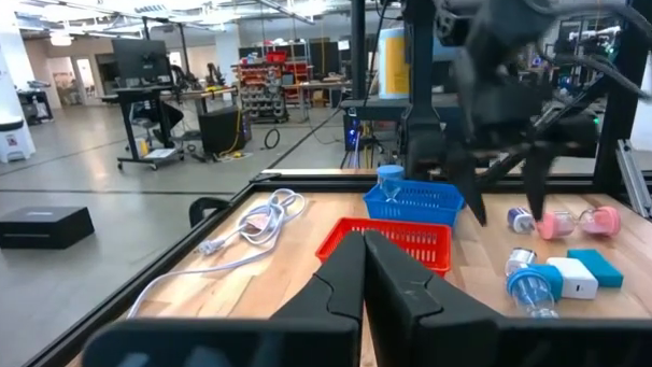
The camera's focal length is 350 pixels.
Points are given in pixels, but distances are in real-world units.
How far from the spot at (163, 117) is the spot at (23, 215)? 193.8 cm.
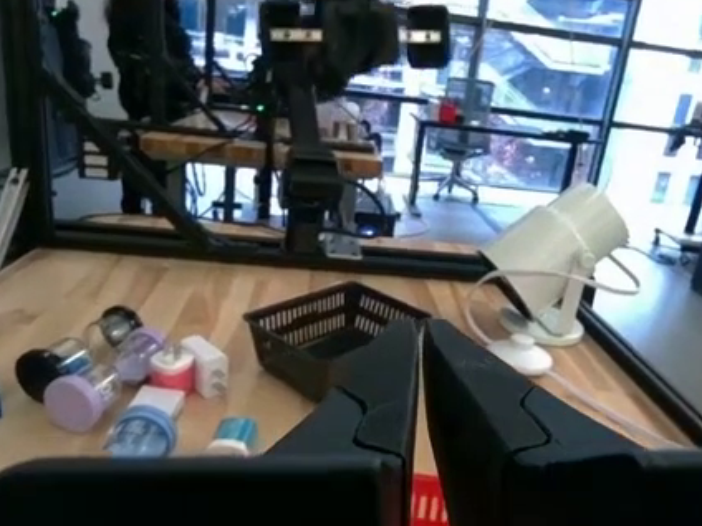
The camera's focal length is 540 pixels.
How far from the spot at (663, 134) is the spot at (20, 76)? 473.0 cm.
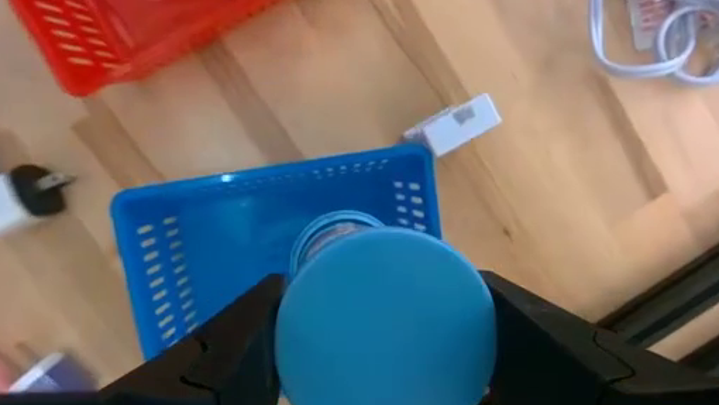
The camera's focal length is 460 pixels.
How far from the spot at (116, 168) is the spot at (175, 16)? 9.4 cm.
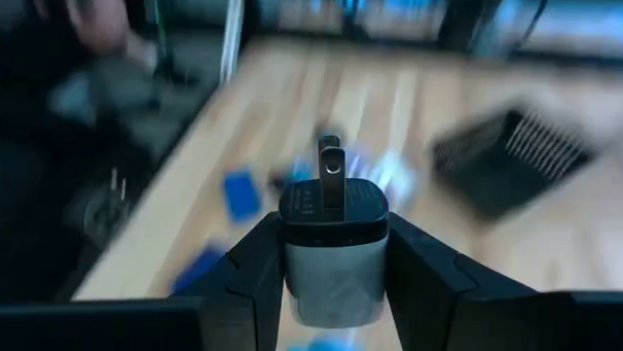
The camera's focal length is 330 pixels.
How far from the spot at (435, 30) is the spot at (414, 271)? 63.3 cm.
